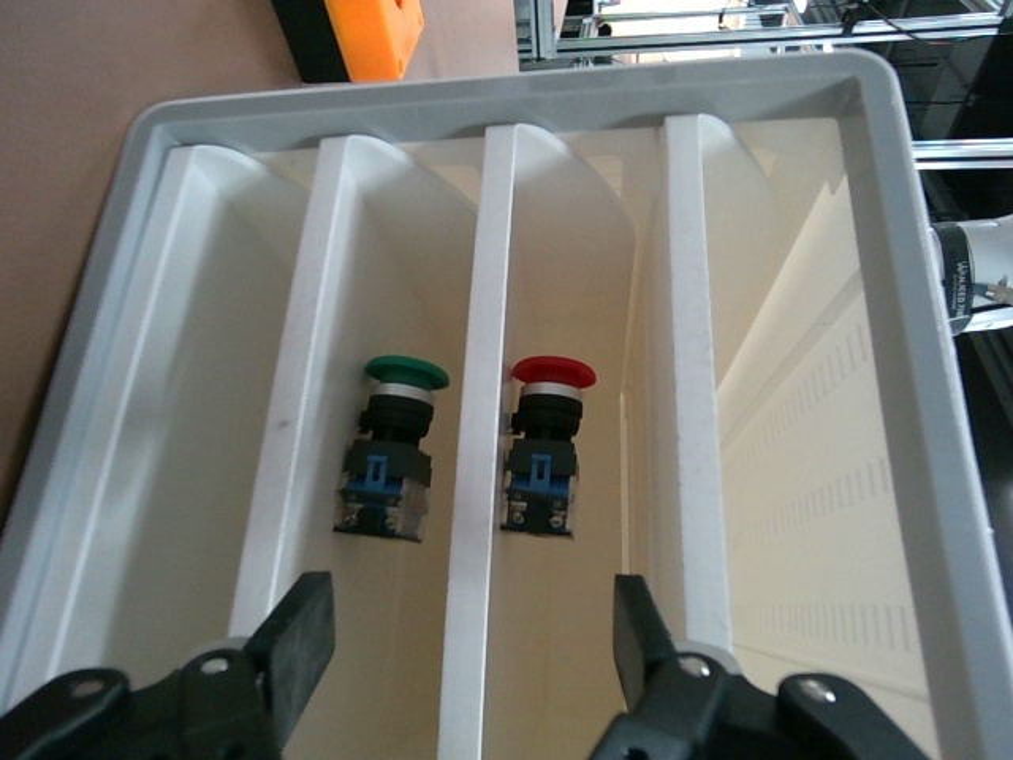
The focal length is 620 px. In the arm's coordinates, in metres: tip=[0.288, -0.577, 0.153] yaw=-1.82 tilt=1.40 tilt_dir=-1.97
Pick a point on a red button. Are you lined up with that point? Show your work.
Red button: at (546, 452)
Spot straight below the gripper: (18, 578)
Offset right in the picture ≈ 0.108 m
Offset up in the picture ≈ 0.011 m
Picture right, in the arm's axes = (cos(yaw), sin(yaw)) = (cos(-1.82), sin(-1.82)) = (-0.247, -0.969)
Picture up, in the arm's axes = (-sin(yaw), cos(yaw)) = (0.969, -0.247)
Move = offset right × picture right + offset up × picture up = 0.108 × (-0.247, -0.969) + 0.011 × (0.969, -0.247) = (-0.016, -0.107) m
Goal = tip + move = (0.288, -0.577) + (-0.016, -0.107) = (0.272, -0.684) m
Distance to move = √((-0.016)² + (-0.107)²) = 0.108 m
Lined up (within 0.02 m)? 0.108 ≥ 0.02, so no
